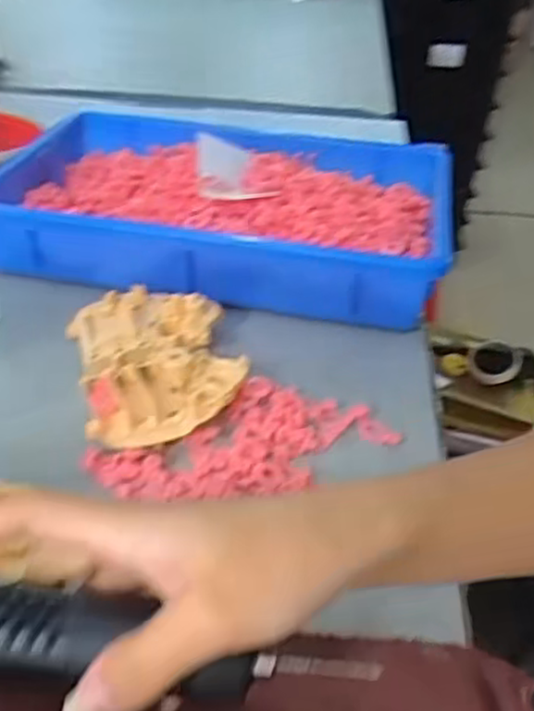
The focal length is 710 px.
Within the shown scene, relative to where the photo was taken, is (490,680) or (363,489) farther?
(490,680)

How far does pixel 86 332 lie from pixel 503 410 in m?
0.982

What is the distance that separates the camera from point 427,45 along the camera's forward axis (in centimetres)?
215.8

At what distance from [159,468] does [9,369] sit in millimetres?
164

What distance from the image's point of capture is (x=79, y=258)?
1.788 feet

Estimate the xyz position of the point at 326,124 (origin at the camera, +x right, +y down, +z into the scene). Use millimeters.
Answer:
(78, -306, 980)

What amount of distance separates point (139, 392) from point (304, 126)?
64.8 centimetres

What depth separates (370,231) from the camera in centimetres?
57.4

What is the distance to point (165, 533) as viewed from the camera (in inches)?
9.02

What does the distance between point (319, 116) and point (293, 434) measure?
2.212 feet

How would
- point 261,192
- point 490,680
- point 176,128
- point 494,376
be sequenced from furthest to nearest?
point 494,376 → point 176,128 → point 261,192 → point 490,680

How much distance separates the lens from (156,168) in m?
0.673

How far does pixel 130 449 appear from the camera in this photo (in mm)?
398

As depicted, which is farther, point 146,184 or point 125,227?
point 146,184

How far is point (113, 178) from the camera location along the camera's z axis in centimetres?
67.7

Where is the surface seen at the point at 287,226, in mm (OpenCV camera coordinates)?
(15, -100, 568)

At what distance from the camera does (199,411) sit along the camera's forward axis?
412 millimetres

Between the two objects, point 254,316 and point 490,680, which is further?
point 254,316

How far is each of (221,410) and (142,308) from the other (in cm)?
12.5

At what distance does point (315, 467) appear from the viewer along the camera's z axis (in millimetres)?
410

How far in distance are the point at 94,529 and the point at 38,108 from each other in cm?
94.6

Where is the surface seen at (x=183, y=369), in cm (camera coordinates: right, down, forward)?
(-5.2, 0.9, 44.6)

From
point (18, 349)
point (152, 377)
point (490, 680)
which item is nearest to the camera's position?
point (490, 680)
